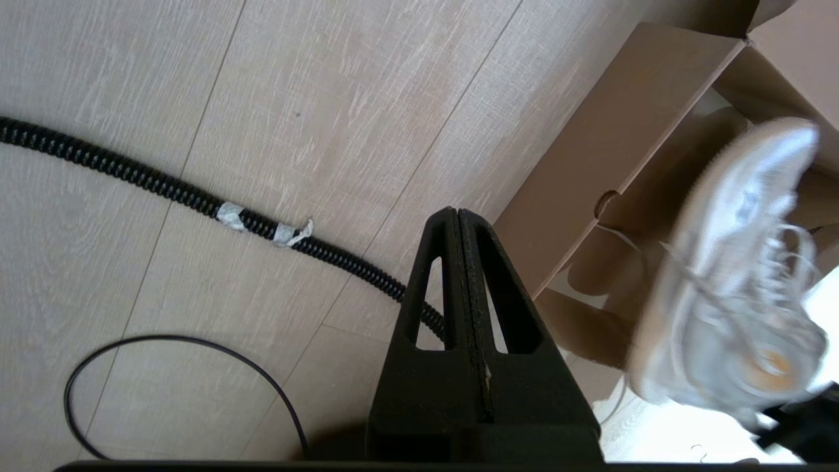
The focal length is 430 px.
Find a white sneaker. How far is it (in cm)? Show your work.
Location: (729, 343)
Edges: (706, 408), (808, 121)
Apparent span = sqrt((808 - 706)^2 + (408 - 121)^2) = 305 px
Real span: about 27.8 cm
Distance from the camera = focal length * real span / apparent span = 430 * 27.8 / 305 = 39.2 cm
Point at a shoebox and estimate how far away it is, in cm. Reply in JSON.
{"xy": [639, 141], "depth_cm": 36.1}
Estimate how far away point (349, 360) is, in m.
0.593
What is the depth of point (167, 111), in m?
0.382
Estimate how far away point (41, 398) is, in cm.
53.8
